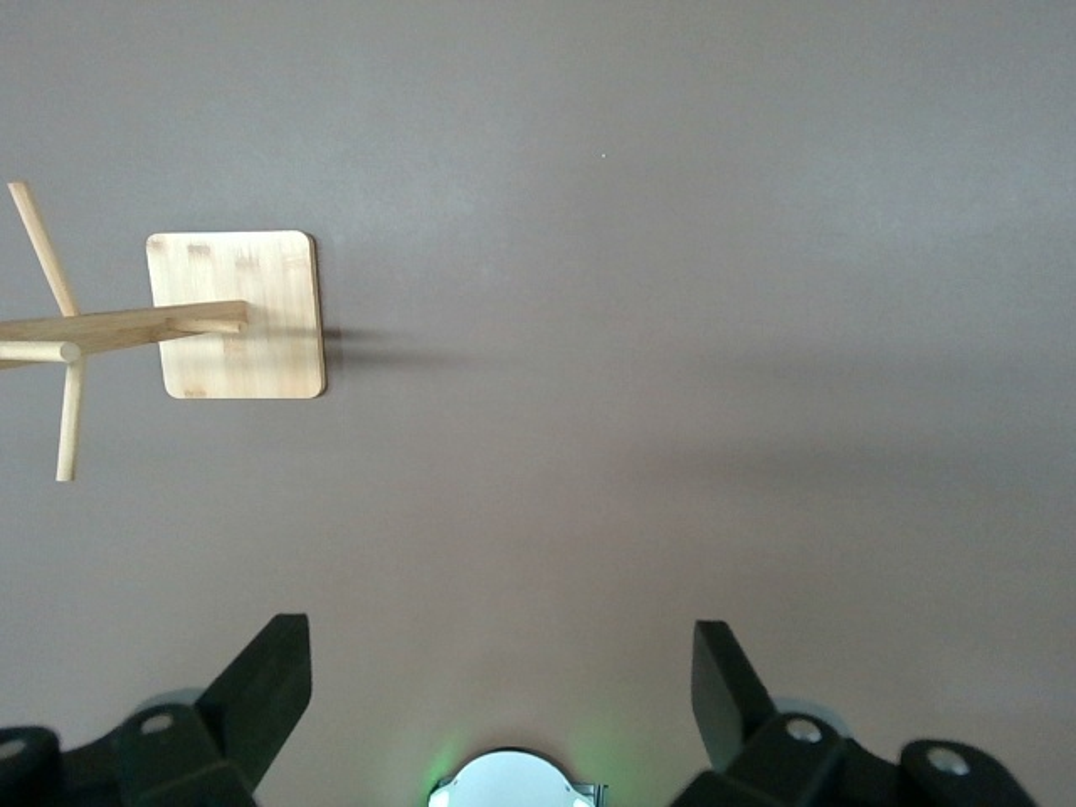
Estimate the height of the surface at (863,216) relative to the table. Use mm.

approx. 0mm

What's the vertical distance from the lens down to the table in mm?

approx. 628mm

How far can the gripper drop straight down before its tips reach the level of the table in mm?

approx. 481mm

